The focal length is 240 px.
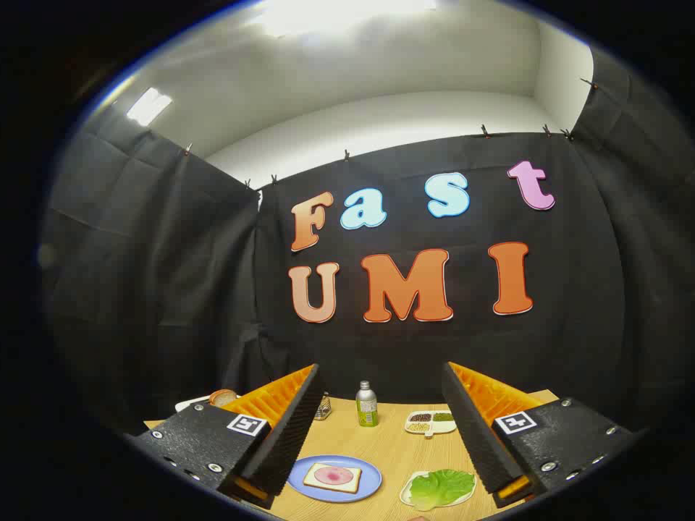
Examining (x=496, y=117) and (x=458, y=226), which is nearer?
(x=458, y=226)

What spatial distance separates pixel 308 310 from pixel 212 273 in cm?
58.4

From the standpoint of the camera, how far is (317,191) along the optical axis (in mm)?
1307

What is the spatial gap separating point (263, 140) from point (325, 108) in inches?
27.98

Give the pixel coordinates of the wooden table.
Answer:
(393, 451)

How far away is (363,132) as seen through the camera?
4.877 ft

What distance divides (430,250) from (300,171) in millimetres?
1192

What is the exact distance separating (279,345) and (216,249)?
71.0cm

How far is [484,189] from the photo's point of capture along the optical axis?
858 millimetres

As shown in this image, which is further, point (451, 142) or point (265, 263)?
point (265, 263)

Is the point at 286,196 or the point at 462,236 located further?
the point at 286,196

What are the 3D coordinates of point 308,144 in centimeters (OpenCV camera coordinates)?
(-34.4, -105.9, 167.9)

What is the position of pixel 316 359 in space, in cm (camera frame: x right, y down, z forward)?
(-16.9, 55.0, 106.2)

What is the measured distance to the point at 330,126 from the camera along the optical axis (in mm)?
1660

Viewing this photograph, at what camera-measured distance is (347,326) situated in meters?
1.003

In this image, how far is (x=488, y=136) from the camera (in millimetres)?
902

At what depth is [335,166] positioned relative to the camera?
1.310 metres

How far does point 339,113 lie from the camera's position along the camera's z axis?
5.545 feet
